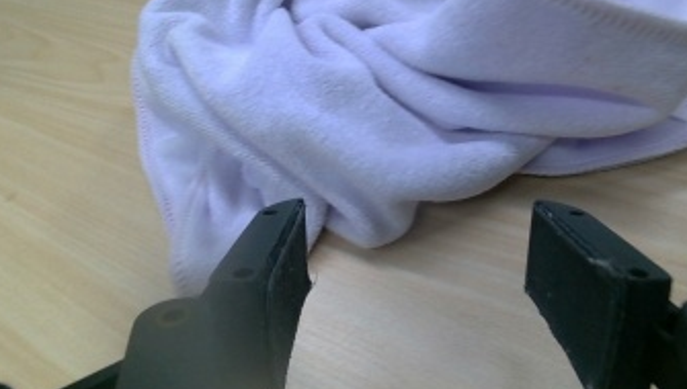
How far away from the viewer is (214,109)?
177 millimetres

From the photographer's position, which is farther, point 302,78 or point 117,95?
point 117,95

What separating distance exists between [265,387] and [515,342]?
0.09m

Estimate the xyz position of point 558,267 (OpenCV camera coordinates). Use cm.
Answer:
(4.2, 1.4, 8.3)

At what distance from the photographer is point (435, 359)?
13.7 centimetres

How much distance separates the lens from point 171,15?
0.657ft

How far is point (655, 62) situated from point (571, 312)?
0.341 feet

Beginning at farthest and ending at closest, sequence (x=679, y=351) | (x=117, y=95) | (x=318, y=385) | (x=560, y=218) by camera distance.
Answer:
(x=117, y=95), (x=318, y=385), (x=560, y=218), (x=679, y=351)

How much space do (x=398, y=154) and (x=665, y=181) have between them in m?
0.10

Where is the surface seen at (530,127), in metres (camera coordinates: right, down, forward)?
(0.067, -0.024, 0.155)

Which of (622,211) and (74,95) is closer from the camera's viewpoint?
(622,211)

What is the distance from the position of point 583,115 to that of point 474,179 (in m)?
0.04

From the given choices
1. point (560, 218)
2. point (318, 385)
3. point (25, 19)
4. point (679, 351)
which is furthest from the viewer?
point (25, 19)

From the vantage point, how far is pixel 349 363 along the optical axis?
14.2 centimetres

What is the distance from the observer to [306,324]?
0.16 m

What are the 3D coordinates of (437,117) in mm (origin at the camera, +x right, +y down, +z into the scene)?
(34, -28, 160)

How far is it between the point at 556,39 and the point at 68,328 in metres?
0.20

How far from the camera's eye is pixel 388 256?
0.544ft

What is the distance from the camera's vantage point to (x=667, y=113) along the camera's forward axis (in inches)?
5.83

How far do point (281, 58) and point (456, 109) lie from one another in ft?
0.23

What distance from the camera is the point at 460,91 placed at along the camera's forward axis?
0.16 meters

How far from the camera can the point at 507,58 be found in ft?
0.48

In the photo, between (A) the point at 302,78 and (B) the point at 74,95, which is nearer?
(A) the point at 302,78
